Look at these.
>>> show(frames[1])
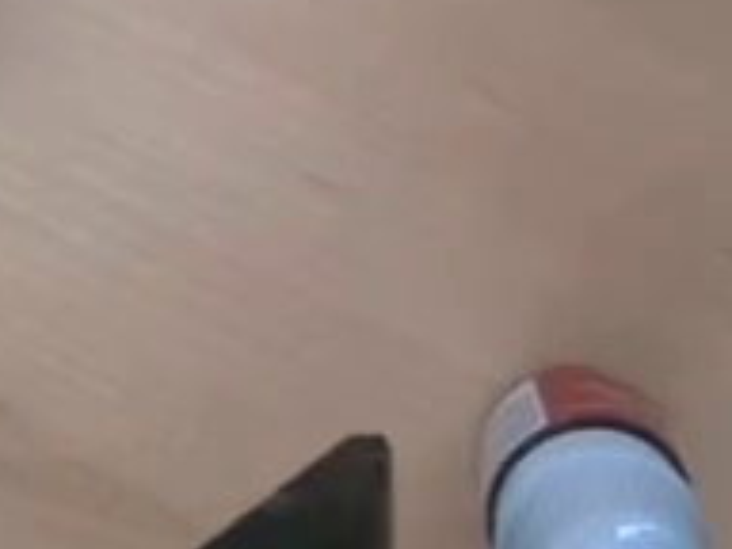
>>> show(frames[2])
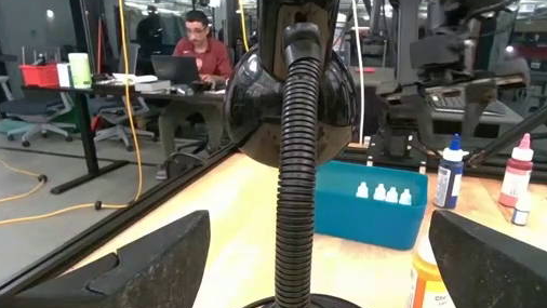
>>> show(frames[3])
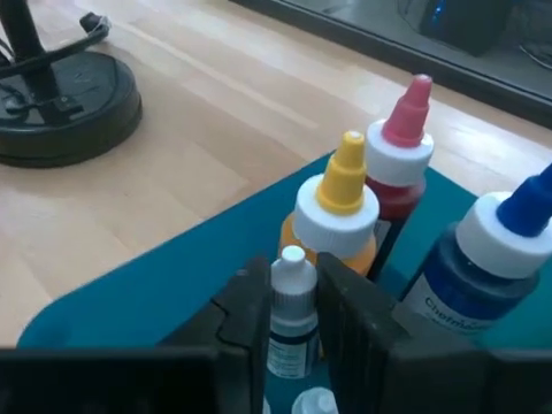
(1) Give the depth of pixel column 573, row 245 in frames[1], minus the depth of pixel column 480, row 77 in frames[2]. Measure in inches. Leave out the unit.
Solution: -11.7
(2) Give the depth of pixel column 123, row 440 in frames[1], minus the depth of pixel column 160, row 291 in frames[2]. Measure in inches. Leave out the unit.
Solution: 2.4
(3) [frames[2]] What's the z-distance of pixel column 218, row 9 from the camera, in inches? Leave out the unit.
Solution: 140.1
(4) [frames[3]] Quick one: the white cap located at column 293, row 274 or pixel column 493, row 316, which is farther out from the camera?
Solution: pixel column 493, row 316
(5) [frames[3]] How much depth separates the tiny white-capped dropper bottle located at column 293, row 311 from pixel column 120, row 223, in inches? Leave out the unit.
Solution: 5.2
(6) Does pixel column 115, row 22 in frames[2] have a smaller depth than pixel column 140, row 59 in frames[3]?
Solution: No
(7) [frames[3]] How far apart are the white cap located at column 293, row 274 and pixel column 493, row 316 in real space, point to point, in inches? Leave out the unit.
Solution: 3.3
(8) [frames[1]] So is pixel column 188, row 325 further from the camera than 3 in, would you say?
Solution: Yes
